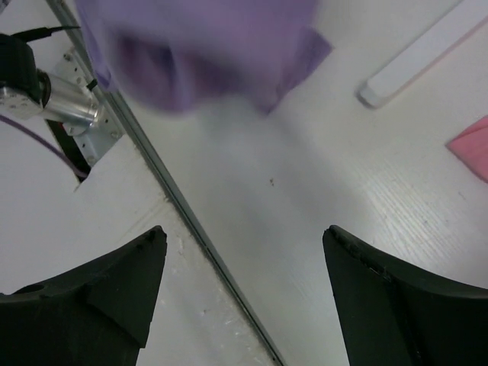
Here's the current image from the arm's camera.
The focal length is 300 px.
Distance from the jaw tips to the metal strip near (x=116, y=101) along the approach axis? 33.8 cm.
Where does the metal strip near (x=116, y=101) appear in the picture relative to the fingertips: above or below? Above.
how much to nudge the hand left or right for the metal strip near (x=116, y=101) 20.5 cm to the left.
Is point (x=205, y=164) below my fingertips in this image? No.
